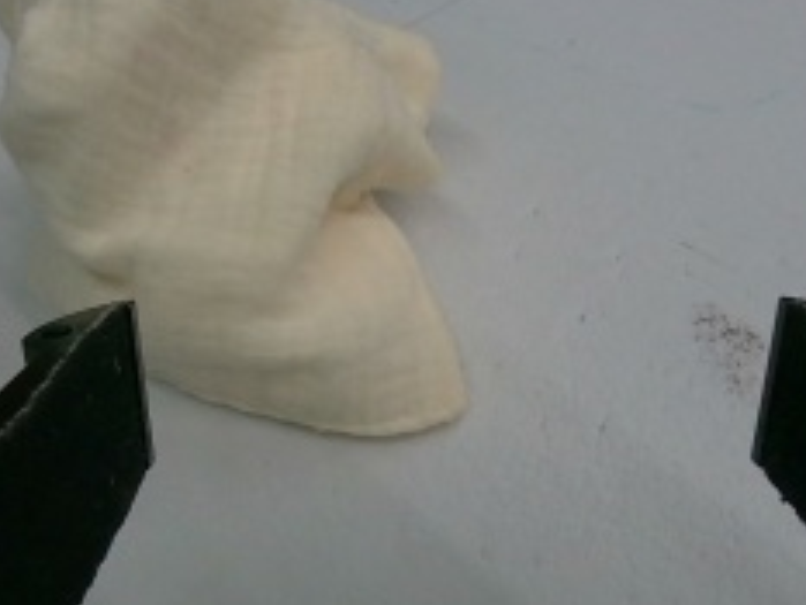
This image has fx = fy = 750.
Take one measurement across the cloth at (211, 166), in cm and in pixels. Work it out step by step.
True size ≈ 10.2 cm
Edges: (27, 183), (430, 148)
Size in the image = √((430 - 27)² + (183 - 148)²) = 405 px
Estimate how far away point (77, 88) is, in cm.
15.4
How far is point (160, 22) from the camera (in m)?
0.160
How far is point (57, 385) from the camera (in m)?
0.078
